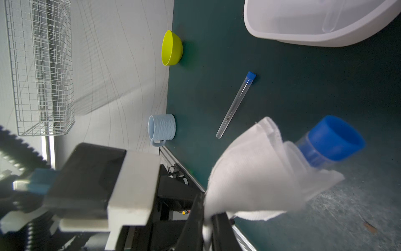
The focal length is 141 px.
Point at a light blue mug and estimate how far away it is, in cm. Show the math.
Location: (161, 127)
Endpoints: (148, 131), (176, 129)
Size in the image = √((176 − 148)² + (131 − 129)²) = 28 px
Physical size ≈ 11.3 cm
Depth = focal length × physical size ÷ size in the image = 141 × 11.3 ÷ 28 = 56.9 cm
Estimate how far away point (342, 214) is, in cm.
17.0
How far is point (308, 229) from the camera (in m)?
0.20
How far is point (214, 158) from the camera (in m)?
0.37
